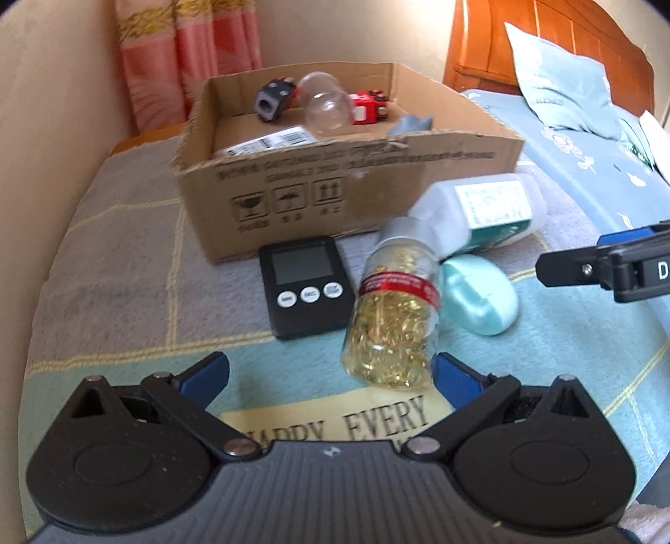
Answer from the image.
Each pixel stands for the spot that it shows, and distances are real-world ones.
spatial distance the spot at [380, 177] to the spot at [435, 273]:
7.3cm.
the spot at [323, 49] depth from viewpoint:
84.5cm.
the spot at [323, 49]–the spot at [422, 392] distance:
109.2cm.
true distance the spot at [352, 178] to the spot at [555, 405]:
15.9cm.
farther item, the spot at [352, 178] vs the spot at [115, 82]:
The spot at [115, 82].
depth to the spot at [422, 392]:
15.7cm.
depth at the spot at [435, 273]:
15.5cm.
